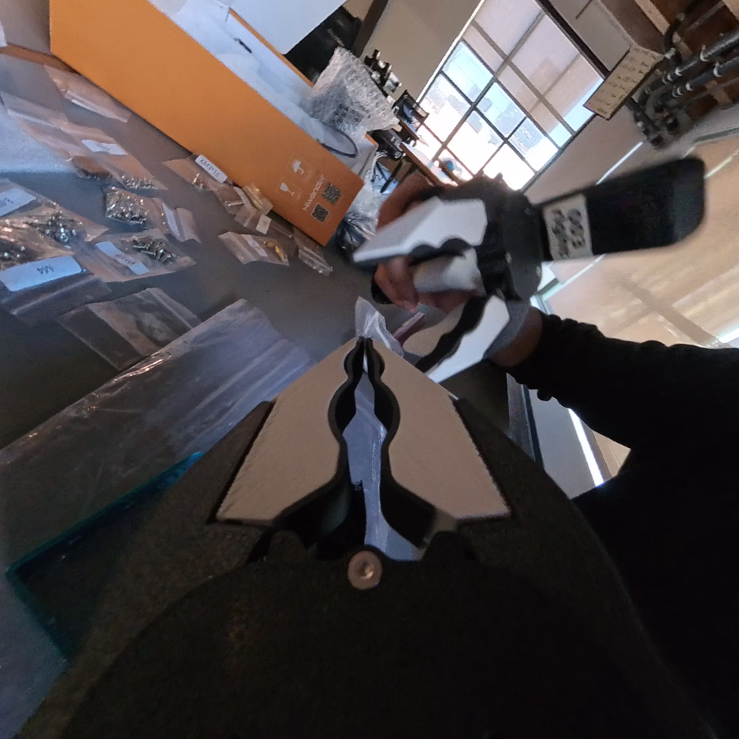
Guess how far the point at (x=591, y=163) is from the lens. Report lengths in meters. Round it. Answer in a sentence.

Looking through the camera, the point at (x=591, y=163) is about 4.88 meters away.

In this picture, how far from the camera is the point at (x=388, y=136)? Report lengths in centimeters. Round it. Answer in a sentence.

Relative to the camera, the point at (x=388, y=136) sits at a depth of 363 centimeters.

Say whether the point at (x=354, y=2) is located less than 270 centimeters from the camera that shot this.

no

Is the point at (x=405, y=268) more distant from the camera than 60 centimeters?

no

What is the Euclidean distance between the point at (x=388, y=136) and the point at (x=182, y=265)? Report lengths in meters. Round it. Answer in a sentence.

distance from the point at (x=388, y=136) to the point at (x=182, y=265) is roughly 4.34 meters

